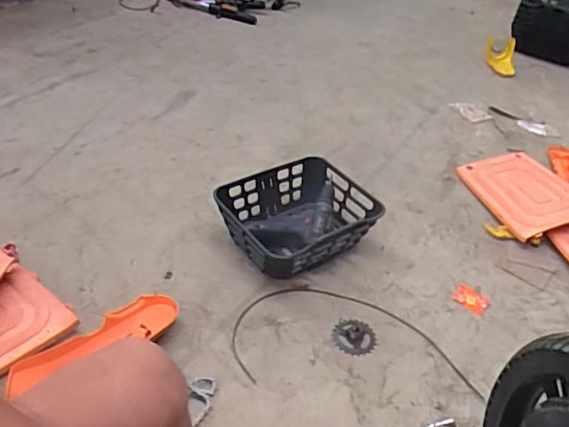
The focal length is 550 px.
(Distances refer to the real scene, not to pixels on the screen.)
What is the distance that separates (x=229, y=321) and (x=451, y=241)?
59.5cm

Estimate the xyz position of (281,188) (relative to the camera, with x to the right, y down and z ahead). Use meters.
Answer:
(-0.008, -0.061, 1.343)

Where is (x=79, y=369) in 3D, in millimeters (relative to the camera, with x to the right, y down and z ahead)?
(-164, 125, 445)

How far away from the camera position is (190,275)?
115.9 centimetres

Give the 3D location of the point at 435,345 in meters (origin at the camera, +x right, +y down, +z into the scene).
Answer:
(0.301, 0.263, 1.084)

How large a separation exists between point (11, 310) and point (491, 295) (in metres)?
0.978

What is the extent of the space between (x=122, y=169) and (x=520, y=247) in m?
1.019

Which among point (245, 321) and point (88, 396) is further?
point (245, 321)

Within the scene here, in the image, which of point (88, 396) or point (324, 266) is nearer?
point (88, 396)

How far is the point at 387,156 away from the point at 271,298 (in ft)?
2.210

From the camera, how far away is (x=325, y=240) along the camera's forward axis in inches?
44.72

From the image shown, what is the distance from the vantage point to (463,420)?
0.966m

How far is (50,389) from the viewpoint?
1.398ft

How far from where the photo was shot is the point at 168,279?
114.6 centimetres

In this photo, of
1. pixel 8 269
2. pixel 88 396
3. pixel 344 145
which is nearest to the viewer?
pixel 88 396

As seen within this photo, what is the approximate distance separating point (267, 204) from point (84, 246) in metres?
0.428

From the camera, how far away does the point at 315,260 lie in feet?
3.864

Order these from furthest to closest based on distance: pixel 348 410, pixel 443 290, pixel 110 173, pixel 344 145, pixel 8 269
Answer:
1. pixel 344 145
2. pixel 110 173
3. pixel 443 290
4. pixel 8 269
5. pixel 348 410

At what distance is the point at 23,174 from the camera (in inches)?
54.66

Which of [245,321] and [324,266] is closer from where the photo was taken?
[245,321]

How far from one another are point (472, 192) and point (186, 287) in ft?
2.650

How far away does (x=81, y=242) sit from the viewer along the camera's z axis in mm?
1211

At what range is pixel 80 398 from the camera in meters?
0.423
